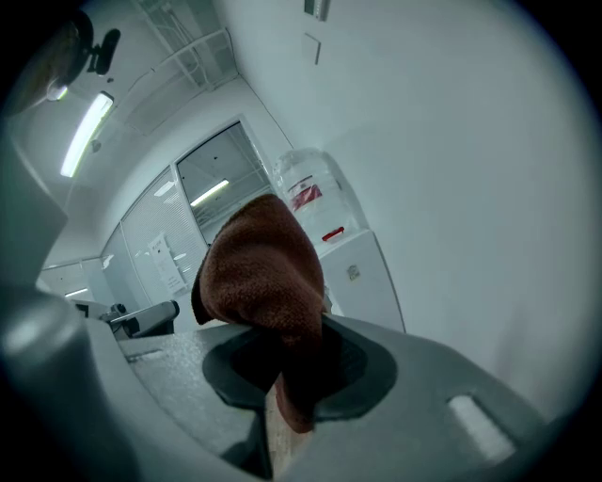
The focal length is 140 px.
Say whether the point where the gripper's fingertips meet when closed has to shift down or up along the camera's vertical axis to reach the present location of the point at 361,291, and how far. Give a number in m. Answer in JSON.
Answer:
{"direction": "down", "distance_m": 0.161}

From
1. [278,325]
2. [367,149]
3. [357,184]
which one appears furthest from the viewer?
[357,184]

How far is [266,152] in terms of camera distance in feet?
3.820

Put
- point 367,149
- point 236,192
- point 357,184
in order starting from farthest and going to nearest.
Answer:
point 236,192
point 357,184
point 367,149

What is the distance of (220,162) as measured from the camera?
304.2 centimetres

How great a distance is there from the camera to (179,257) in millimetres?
1222

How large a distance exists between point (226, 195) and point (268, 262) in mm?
4552

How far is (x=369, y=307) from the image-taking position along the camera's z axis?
583 mm

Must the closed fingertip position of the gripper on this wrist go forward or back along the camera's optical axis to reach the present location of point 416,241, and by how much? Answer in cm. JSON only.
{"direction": "forward", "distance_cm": 24.8}

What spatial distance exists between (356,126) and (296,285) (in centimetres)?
47.1

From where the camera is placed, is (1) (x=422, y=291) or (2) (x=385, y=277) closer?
(1) (x=422, y=291)

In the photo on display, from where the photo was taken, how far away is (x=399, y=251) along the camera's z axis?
0.460 m

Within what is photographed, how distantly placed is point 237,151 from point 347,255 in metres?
3.836

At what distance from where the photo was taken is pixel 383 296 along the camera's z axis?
23.17 inches

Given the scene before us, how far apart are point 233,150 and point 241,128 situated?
2.154 m

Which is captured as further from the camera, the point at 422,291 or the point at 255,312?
the point at 422,291

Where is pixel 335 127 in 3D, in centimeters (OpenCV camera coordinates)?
(11.7, -41.2, 42.3)

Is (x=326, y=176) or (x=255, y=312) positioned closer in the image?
(x=255, y=312)

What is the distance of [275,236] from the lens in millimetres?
93

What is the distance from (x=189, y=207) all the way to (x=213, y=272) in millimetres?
1616

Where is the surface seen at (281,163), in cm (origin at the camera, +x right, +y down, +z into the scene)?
(-9.1, -34.2, 56.7)

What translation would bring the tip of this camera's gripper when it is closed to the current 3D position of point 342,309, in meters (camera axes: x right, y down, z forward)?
(0.180, 0.236, 0.459)

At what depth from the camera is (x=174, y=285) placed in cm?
122.4

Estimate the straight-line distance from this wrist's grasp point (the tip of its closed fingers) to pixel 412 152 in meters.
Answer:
0.367

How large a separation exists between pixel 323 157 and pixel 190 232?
1408mm

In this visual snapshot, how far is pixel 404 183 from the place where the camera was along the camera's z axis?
29.8 cm

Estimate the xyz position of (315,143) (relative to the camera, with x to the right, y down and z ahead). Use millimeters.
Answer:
(66, -502, 638)
